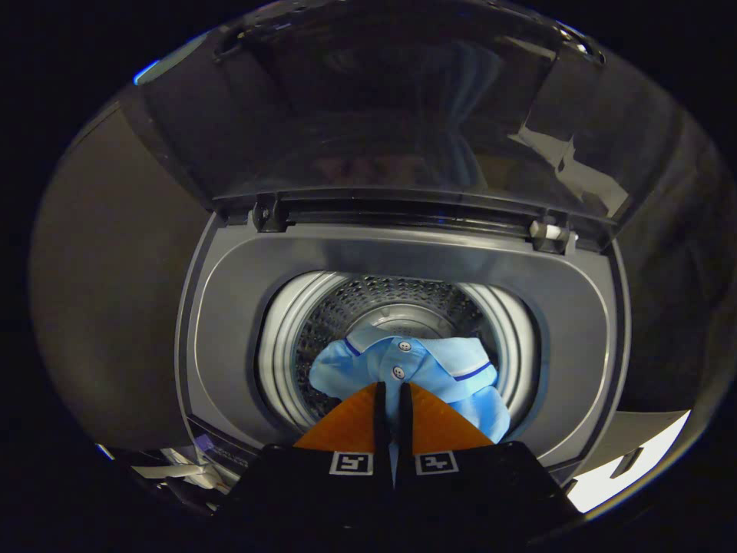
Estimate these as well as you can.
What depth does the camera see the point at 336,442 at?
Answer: Its depth is about 7.6 centimeters.
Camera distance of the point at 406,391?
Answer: Somewhere near 12.2 centimeters.
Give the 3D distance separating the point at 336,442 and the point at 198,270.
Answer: It comes to 23.3 centimeters.
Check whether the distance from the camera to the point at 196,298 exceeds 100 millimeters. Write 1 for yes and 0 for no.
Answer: 1
